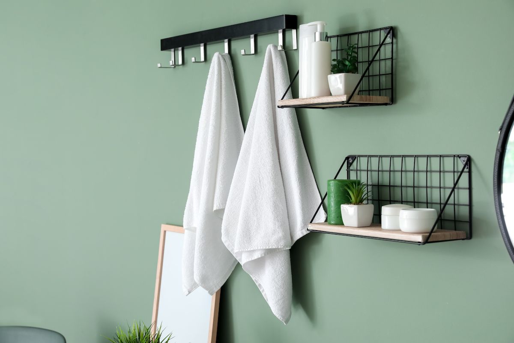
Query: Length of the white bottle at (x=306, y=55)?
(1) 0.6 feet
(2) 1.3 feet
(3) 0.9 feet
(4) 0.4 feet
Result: (1)
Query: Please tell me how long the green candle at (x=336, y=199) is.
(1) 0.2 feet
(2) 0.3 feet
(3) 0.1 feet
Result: (2)
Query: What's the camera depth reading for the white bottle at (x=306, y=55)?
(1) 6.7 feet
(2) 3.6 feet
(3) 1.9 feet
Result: (1)
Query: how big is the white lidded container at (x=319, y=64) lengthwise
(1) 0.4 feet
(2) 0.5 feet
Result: (2)
